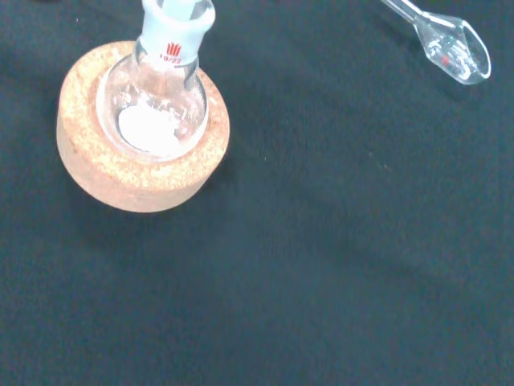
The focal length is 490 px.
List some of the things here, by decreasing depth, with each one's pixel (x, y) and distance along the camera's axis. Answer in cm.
- clear glass funnel: [450, 43], 38.5 cm
- glass round-bottom flask: [152, 108], 22.2 cm

